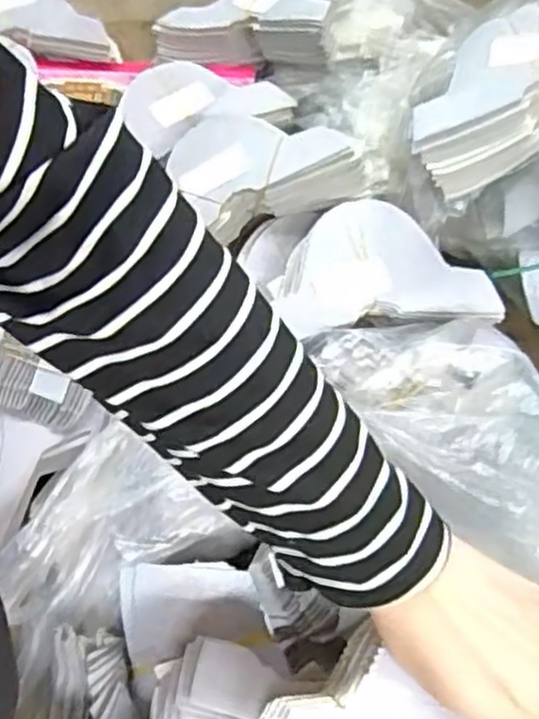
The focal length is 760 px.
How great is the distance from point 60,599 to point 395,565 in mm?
245

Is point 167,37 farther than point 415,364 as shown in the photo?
Yes

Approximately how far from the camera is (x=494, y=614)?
35.1 cm

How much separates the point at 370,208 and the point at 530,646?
11.77 inches

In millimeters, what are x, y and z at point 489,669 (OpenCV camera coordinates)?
(96, 137, 341)

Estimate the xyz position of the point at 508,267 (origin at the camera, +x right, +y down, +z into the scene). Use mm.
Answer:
(171, -66, 573)

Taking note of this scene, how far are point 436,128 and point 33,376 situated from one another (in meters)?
0.301

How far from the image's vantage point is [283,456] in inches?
12.51

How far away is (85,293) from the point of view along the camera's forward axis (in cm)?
28.1

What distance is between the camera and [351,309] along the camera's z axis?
0.529 m

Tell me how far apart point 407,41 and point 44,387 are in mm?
421

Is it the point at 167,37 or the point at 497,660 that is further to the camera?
the point at 167,37

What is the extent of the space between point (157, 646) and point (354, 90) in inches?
18.06

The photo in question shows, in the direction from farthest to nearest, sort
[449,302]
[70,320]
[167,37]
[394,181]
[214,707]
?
1. [167,37]
2. [394,181]
3. [449,302]
4. [214,707]
5. [70,320]

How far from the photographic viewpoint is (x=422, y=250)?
53.4 centimetres

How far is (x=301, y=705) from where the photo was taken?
362mm

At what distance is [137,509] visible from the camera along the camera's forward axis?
48.2 cm

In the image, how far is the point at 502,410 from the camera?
43.6 centimetres

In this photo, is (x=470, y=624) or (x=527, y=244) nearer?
(x=470, y=624)

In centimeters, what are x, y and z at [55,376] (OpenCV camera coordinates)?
(-14.1, 1.1, 48.2)

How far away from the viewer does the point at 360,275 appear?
0.529m

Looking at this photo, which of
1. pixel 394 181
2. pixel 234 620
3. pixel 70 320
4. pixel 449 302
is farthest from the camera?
pixel 394 181

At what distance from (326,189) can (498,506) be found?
25.7 centimetres
